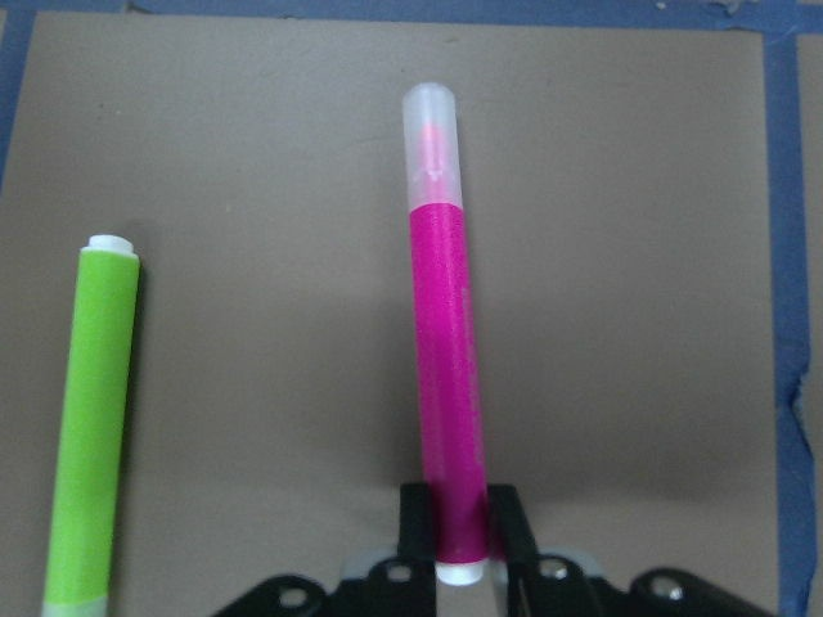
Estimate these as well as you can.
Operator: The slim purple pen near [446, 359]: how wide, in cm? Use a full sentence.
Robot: For the slim purple pen near [446, 359], the width is 1.5 centimeters.
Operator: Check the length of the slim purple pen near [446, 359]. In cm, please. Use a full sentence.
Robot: The span of the slim purple pen near [446, 359] along its longest direction is 13.9 centimeters.
